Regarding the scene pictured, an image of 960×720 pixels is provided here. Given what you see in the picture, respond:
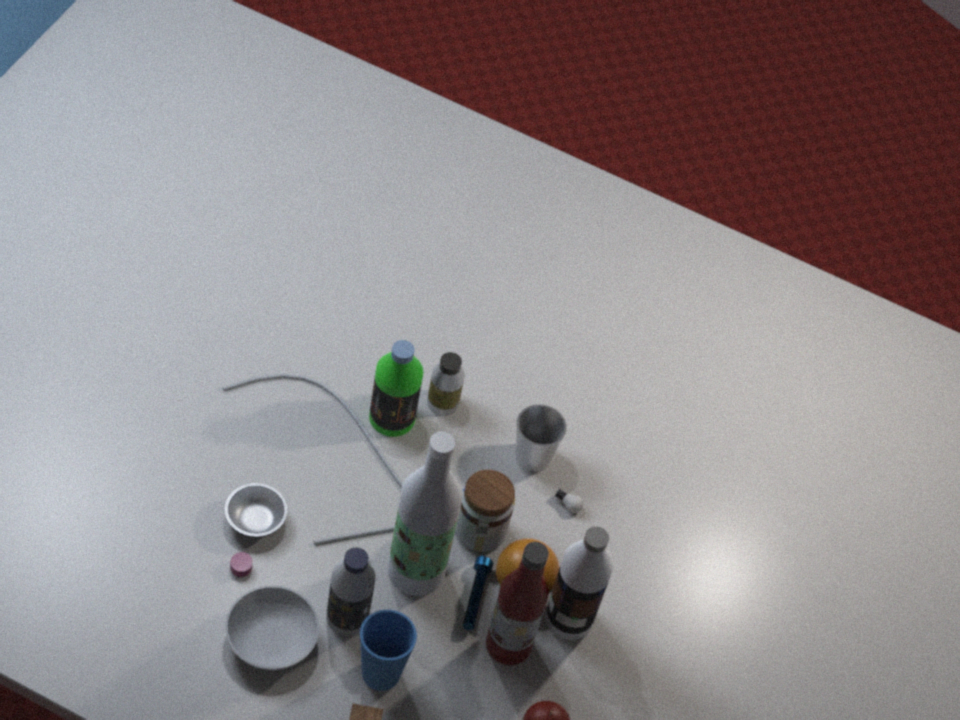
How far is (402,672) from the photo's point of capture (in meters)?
2.379

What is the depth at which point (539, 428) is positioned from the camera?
2.617m

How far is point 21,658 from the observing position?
7.723 feet

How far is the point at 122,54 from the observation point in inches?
117.33

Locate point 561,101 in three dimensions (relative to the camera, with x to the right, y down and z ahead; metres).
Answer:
(0.184, -0.584, 4.330)

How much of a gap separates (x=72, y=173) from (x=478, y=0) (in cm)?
186.0

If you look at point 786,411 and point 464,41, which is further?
point 464,41

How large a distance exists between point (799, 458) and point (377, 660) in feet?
2.369

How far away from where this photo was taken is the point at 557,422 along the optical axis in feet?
8.501

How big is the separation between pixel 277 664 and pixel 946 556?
929 mm

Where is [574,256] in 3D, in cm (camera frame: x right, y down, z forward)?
(14.1, -15.4, 285.6)

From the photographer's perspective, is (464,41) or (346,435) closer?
(346,435)

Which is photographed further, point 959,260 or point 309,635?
point 959,260

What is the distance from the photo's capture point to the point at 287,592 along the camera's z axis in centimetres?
242.4

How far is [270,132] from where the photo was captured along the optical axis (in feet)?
9.592

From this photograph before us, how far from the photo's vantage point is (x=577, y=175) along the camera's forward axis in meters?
2.954

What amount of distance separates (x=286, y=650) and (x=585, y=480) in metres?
0.486
